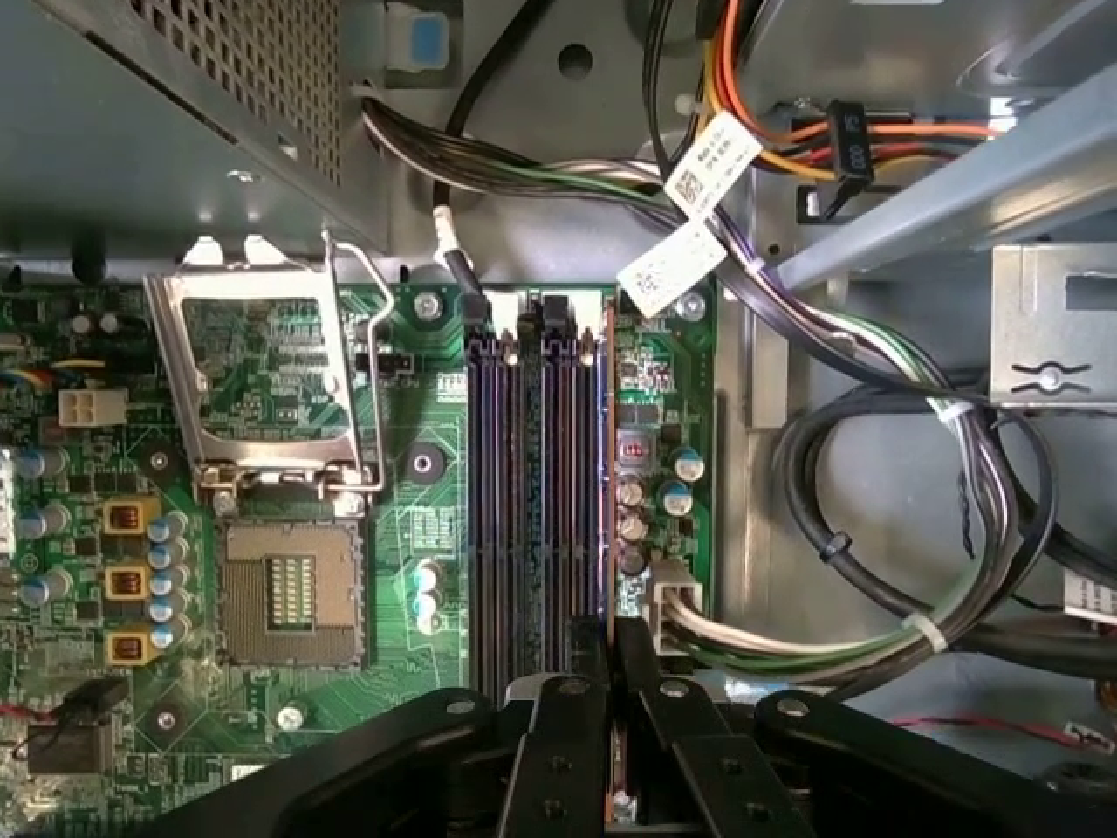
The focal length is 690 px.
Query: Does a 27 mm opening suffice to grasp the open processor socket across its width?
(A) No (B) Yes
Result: (A)
